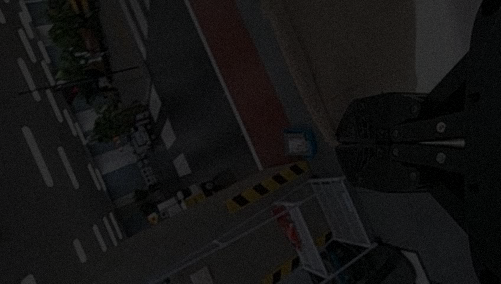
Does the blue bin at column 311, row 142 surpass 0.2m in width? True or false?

True

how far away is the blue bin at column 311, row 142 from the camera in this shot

Around 1.99m

